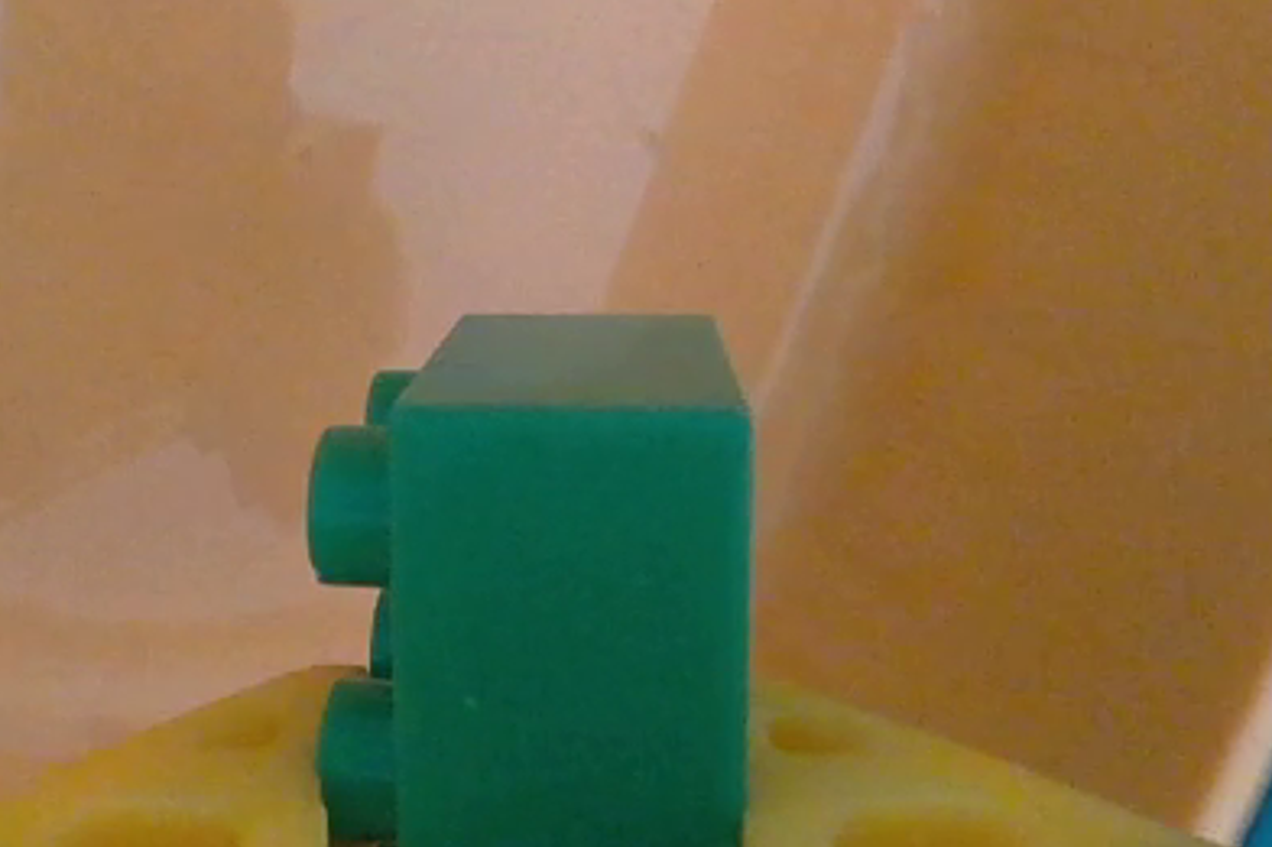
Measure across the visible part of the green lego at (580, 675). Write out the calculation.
Real size ≈ 1.9 cm
Endpoints: (391, 675), (747, 675)
Apparent size = 747 - 391 = 356 px
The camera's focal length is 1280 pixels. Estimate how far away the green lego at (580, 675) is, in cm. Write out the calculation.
Distance from the camera = focal length · real size / apparent size = 1280 · 1.9 / 356 = 6.8 cm
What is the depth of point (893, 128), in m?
0.156
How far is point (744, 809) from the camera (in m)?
0.068
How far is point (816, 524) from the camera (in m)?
0.152
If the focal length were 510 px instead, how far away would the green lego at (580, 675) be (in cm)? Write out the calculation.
Distance from the camera = focal length · real size / apparent size = 510 · 1.9 / 356 = 2.7 cm
